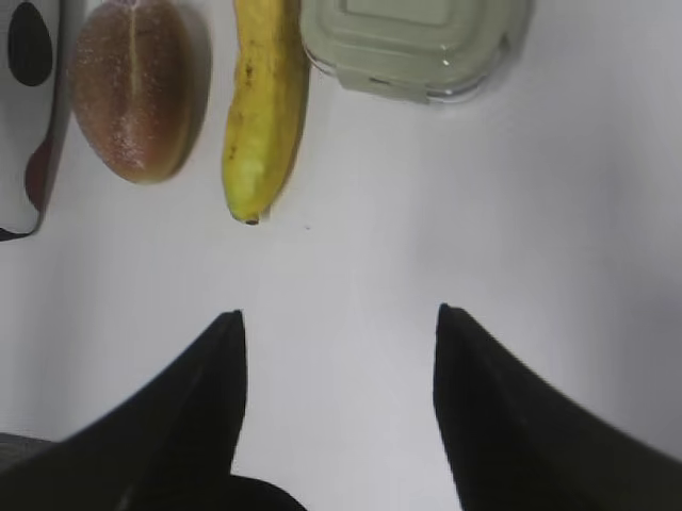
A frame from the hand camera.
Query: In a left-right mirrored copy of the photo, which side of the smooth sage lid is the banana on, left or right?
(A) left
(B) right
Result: (B) right
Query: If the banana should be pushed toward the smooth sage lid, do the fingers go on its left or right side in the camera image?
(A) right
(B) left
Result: (B) left
